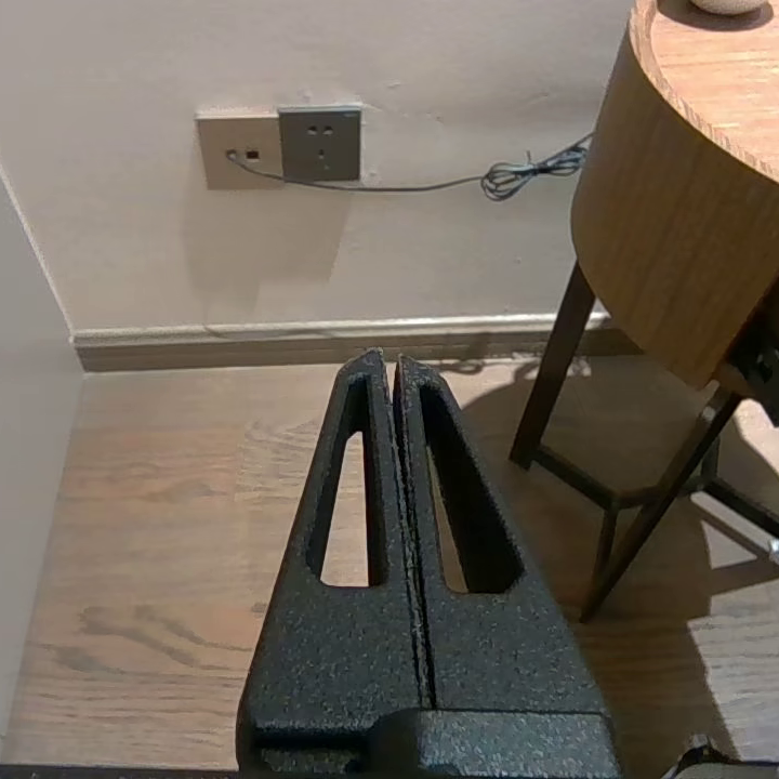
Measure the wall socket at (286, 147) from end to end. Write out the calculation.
Real size ≈ 17.3 cm
Opposite edges: (201, 154), (359, 142)
Apparent size = √((359 - 201)² + (154 - 142)²) = 158 px
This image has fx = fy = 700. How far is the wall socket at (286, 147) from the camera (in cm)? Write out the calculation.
Depth = focal length × real size / apparent size = 700 × 17.3 / 158 = 76.6 cm
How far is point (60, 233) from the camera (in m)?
0.847
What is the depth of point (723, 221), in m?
0.394
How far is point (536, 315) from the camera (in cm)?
100.8
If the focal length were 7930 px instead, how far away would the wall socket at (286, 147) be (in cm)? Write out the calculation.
Depth = focal length × real size / apparent size = 7930 × 17.3 / 158 = 868.3 cm
